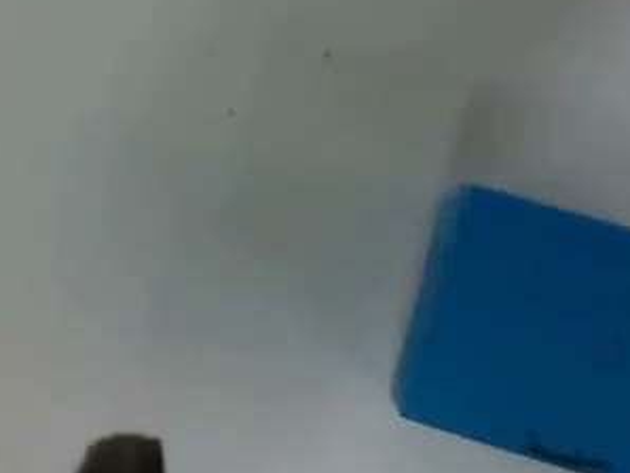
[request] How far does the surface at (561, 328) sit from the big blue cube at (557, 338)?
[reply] Looks like 0.2 centimeters.
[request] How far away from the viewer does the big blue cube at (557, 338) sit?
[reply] 25.7 centimeters, roughly.
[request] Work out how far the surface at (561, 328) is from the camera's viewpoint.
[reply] Close to 25.7 centimeters.
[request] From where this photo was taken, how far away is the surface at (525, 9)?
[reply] The surface at (525, 9) sits about 30.8 centimeters away.
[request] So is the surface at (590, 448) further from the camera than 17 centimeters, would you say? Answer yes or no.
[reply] yes
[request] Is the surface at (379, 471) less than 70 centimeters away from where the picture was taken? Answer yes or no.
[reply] yes
